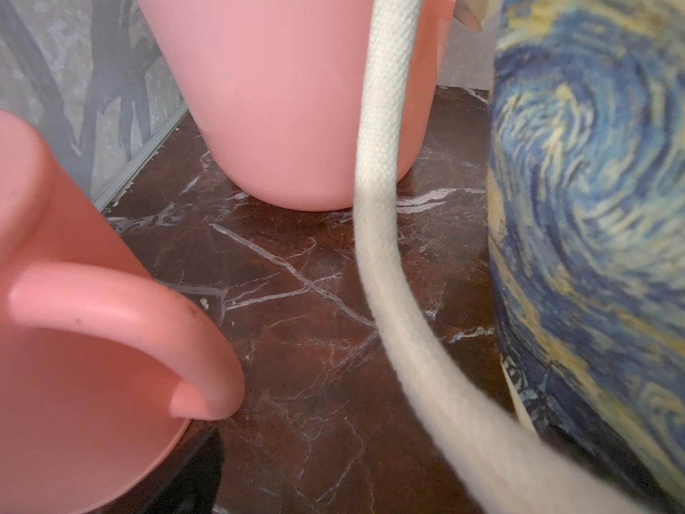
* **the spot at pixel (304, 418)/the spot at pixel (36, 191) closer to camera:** spot at pixel (36, 191)
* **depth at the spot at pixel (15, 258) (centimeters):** 9
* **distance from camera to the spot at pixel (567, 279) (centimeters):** 7
